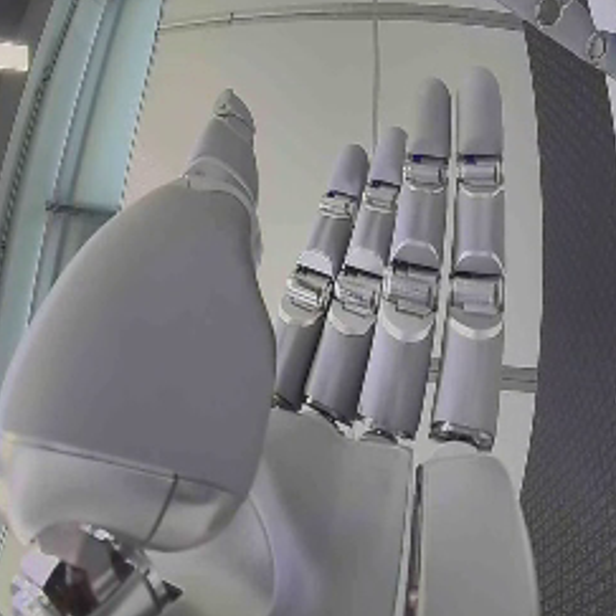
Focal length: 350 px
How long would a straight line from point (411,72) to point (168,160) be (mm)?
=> 887 millimetres.
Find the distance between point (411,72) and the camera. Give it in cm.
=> 97 centimetres.
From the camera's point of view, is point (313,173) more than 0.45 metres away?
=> Yes.
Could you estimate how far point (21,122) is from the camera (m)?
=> 1.19 metres.
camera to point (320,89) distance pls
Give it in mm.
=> 1029 millimetres.
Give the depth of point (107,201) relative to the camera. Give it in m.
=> 1.46 metres.
